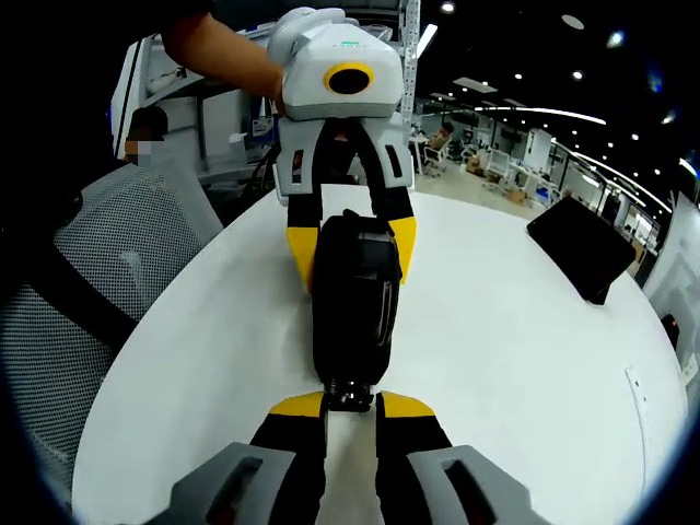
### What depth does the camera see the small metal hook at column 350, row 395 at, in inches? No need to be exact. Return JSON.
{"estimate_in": 5}

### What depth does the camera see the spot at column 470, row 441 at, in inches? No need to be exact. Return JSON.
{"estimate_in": 4}

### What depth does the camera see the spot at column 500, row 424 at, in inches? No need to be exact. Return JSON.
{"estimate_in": 4}

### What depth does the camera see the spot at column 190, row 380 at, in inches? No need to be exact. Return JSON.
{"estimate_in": 5}

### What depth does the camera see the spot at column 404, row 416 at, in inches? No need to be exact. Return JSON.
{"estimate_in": 3}

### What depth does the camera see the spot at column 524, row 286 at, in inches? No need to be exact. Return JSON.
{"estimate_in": 9}

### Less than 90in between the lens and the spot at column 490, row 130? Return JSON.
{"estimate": false}

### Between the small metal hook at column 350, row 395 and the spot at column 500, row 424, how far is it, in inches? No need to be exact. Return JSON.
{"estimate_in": 4}

